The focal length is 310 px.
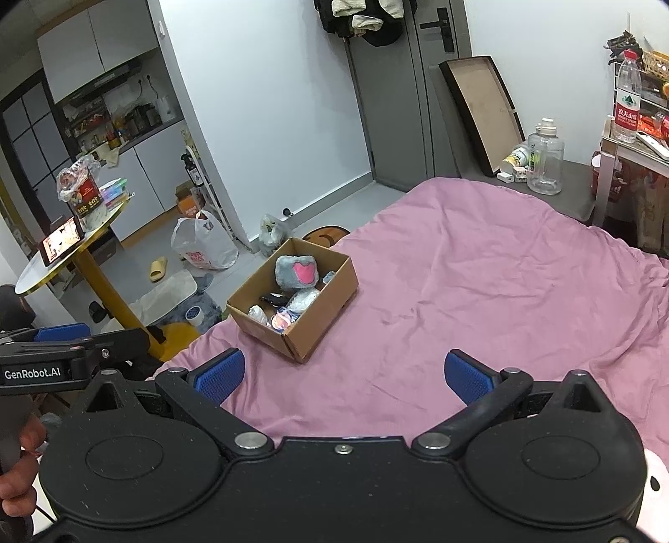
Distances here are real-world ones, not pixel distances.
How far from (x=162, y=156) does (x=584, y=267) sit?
103.91 inches

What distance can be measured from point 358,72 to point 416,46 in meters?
0.457

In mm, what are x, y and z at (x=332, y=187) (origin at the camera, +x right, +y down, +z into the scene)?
(-70, -520, 1799)

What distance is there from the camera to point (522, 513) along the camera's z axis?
0.106 ft

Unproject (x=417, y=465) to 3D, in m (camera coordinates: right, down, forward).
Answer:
(0.014, 0.036, 0.049)

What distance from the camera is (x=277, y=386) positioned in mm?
492

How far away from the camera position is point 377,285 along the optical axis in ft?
2.022

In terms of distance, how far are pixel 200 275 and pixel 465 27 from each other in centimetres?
175.2

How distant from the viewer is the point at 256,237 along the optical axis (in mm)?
1608

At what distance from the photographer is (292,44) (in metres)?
1.221

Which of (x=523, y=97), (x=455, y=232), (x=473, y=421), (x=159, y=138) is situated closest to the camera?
(x=473, y=421)

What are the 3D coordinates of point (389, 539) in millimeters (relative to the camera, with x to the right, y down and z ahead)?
(7, 38, 33)

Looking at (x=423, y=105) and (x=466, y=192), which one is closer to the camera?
(x=466, y=192)

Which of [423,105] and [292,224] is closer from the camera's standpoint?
[423,105]

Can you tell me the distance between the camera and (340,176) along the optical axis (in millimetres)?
1795

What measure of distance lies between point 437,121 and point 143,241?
229.7 cm

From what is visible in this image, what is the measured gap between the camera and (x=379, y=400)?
0.440 metres

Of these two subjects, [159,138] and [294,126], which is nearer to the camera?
[294,126]

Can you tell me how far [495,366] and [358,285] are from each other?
297mm

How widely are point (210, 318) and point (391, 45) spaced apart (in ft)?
5.101

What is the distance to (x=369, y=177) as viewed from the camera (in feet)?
6.333

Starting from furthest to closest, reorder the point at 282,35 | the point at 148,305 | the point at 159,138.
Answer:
the point at 159,138, the point at 148,305, the point at 282,35

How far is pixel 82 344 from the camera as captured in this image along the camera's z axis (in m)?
0.114
